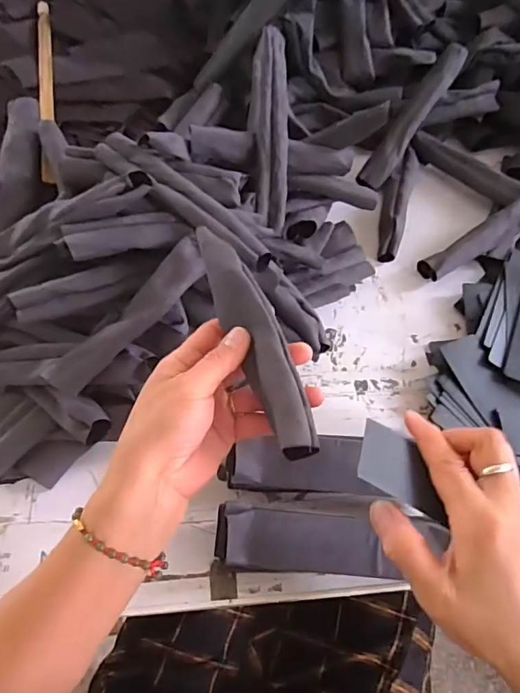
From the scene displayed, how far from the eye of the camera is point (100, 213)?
18.02 inches

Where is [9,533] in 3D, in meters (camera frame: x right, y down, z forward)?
(-0.213, 0.160, 0.414)

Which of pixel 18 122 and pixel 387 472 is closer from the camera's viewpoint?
pixel 387 472

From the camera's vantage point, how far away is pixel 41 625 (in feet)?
0.953

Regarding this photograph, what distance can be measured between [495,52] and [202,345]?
597 mm

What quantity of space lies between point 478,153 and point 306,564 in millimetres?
600

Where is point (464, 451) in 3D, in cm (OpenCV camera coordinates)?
(12.6, 6.5, 30.6)

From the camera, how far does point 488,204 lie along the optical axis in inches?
25.51

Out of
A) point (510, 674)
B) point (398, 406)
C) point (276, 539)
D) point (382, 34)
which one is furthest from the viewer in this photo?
point (382, 34)

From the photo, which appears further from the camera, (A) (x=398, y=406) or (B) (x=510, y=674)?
(A) (x=398, y=406)

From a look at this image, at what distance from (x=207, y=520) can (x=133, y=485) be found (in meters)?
0.150

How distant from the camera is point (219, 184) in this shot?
49.8 cm

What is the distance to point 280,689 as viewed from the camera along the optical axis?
0.485 metres

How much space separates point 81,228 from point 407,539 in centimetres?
36.5

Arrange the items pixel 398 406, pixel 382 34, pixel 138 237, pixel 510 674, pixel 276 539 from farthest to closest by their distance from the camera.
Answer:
pixel 382 34, pixel 398 406, pixel 138 237, pixel 276 539, pixel 510 674

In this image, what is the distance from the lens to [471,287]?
0.568m

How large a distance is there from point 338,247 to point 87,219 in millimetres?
269

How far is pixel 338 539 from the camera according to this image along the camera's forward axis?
1.281 ft

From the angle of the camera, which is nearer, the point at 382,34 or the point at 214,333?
the point at 214,333

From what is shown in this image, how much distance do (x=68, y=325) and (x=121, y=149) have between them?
17.0cm

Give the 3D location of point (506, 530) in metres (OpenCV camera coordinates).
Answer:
(0.133, 0.100, 0.263)

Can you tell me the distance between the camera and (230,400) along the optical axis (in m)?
0.357

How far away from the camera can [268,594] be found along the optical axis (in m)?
0.396
